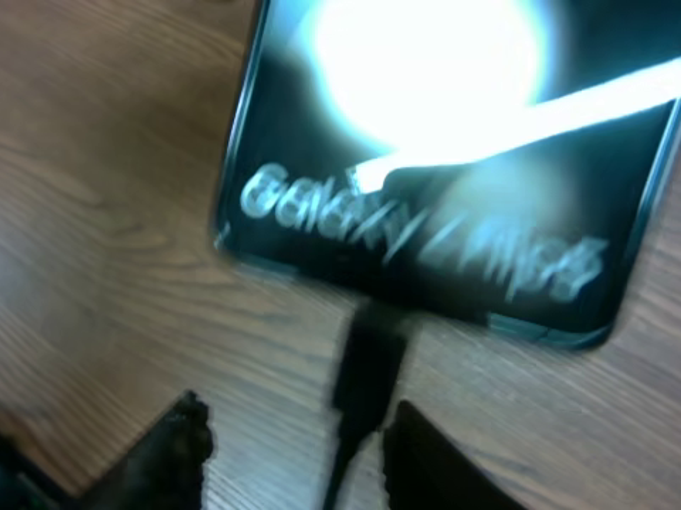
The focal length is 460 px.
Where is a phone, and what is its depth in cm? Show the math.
Pixel: (458, 126)
Endpoints: (242, 87), (666, 179)
Size in pixels = √((666 − 242)² + (179 − 87)²) = 434 px
Actual size ≈ 6.7 cm
Distance = focal length × actual size ÷ size in pixels = 460 × 6.7 ÷ 434 = 7.1 cm
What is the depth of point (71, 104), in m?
0.390
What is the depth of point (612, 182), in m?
0.068
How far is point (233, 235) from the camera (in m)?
0.081
